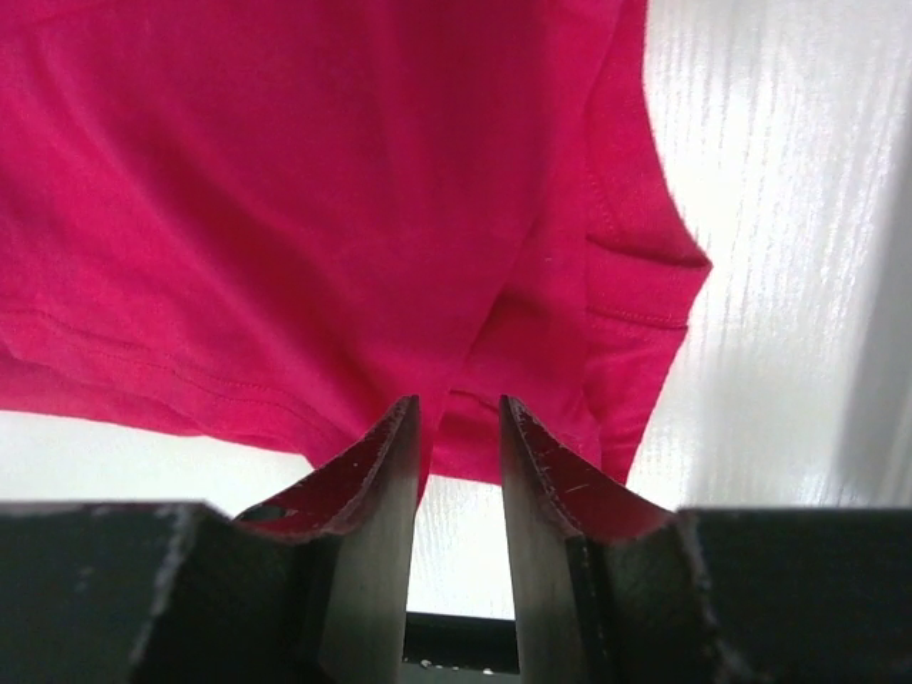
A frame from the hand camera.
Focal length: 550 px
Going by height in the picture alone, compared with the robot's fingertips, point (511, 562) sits lower.
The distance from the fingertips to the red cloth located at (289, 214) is 3.2 in.
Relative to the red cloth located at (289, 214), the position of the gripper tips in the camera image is lower.
